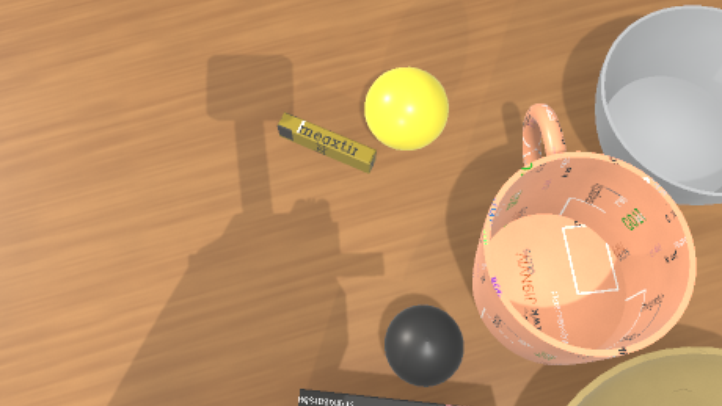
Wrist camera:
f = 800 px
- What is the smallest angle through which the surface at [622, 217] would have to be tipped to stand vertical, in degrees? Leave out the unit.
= 4
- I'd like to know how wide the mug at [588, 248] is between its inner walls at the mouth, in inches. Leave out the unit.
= 3.5
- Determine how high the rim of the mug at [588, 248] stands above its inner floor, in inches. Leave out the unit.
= 3.0
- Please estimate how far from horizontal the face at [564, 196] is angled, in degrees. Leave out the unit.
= 86
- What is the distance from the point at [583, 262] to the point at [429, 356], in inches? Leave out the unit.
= 4.3
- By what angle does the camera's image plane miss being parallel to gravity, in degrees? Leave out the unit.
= 72
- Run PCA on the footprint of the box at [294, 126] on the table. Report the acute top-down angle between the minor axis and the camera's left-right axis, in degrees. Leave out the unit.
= 67
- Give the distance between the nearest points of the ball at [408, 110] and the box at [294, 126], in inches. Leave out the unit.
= 0.2
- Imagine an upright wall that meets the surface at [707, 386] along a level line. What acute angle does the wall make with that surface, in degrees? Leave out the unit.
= 39
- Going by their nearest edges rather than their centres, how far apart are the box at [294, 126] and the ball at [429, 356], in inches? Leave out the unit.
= 3.2
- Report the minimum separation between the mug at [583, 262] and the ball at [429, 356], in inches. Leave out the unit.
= 0.6
